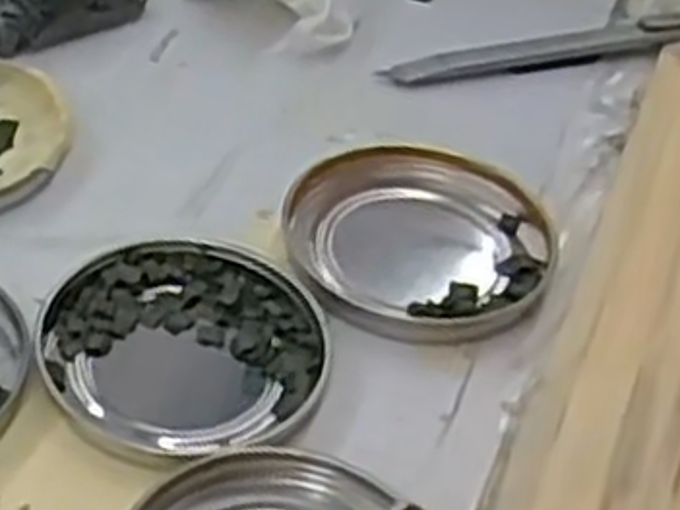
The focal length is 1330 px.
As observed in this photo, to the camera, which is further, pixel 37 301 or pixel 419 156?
pixel 419 156

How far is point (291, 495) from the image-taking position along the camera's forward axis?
342 mm

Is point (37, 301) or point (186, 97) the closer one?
point (37, 301)

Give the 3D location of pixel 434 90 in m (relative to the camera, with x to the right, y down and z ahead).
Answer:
(0.033, -0.059, 0.483)

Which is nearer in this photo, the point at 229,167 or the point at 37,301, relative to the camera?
the point at 37,301

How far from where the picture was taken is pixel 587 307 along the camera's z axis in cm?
40.5

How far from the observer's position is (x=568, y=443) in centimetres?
36.8

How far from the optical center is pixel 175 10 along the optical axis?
50.0 centimetres

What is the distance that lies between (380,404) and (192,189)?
10.3cm

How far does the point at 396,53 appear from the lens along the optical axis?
0.522m

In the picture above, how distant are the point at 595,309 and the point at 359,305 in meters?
0.067

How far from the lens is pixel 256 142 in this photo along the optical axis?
0.455m

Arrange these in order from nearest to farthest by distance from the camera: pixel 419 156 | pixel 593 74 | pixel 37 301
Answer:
pixel 37 301 → pixel 419 156 → pixel 593 74

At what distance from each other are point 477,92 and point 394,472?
17.4 centimetres

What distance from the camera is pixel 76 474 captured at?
34.4cm

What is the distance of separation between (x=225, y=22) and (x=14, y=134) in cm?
10.3

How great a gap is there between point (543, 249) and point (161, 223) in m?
0.118

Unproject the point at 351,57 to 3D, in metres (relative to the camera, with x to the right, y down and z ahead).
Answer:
(0.004, -0.073, 0.495)

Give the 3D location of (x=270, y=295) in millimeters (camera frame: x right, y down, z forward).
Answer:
(-21, 12, 392)

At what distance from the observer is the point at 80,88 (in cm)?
44.8

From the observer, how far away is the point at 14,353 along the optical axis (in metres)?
0.372

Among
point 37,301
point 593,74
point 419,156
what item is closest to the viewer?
point 37,301

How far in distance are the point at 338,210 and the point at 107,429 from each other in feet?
0.385
